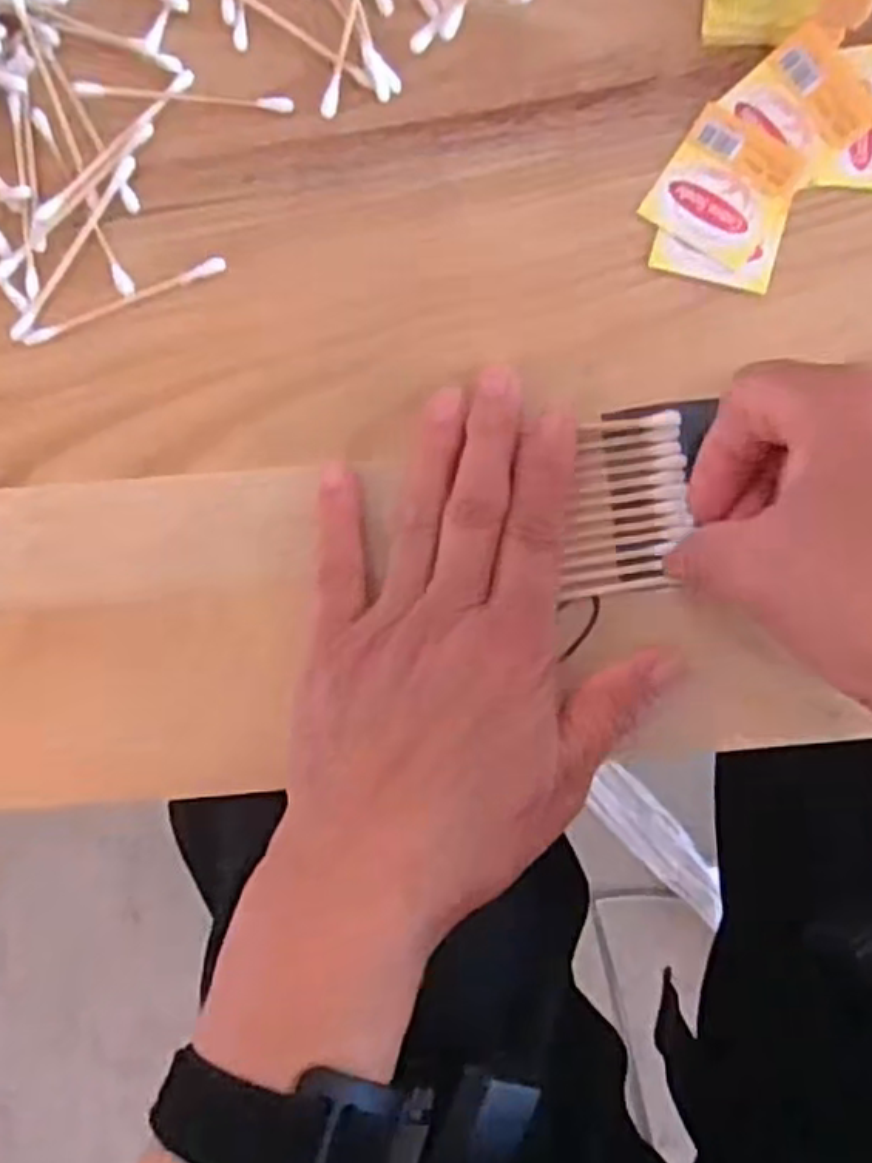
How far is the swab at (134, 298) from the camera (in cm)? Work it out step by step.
Edges: (28, 346), (227, 262)
Real size ≈ 7.1 cm
Apparent size = √((227 − 28)² + (346 − 262)²) = 216 px
Focal length ≈ 980 px
Distance = focal length × real size ÷ apparent size = 980 × 7.1 ÷ 216 = 32.2 cm
